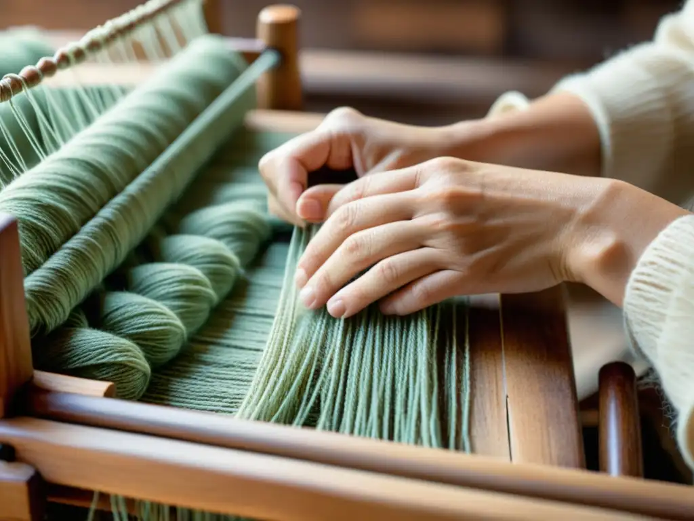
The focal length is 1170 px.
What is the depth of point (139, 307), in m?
0.71
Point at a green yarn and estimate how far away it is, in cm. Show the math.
Position in the image: (133, 209)
Opposite edges: (29, 323), (277, 55)
Size in the image = √((277 - 29)² + (323 - 55)²) = 365 px
Physical size ≈ 23.4 cm
Depth = focal length · physical size / size in the image = 1170 · 23.4 / 365 = 75.0 cm
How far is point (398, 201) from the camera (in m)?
0.73
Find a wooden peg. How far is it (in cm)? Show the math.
Position in the image: (619, 422)
Opposite edges: (615, 362), (623, 474)
Size in the image = √((623 - 615)² + (474 - 362)²) = 112 px
Physical size ≈ 6.7 cm
Depth = focal length · physical size / size in the image = 1170 · 6.7 / 112 = 70.0 cm
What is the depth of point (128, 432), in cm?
61.4
